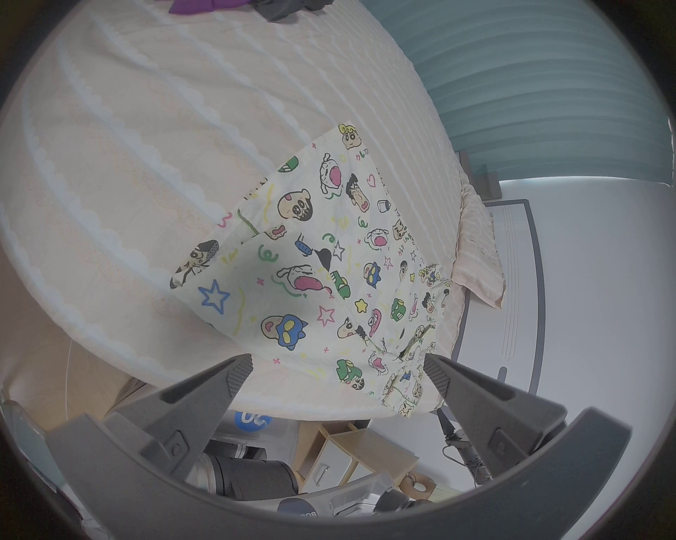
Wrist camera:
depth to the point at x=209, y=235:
0.14 metres
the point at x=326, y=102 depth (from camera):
0.23 metres
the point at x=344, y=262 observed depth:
0.26 metres
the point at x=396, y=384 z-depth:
0.35 metres
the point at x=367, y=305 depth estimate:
0.29 metres
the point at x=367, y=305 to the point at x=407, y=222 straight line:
0.23 metres
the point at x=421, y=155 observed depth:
0.49 metres
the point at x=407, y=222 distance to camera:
0.40 metres
